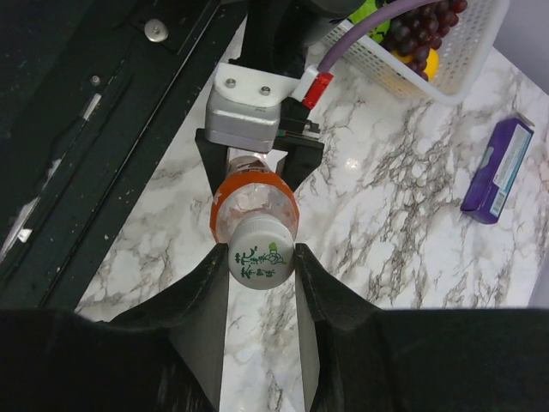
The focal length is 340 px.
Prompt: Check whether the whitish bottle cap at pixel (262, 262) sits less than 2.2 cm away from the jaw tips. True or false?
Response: true

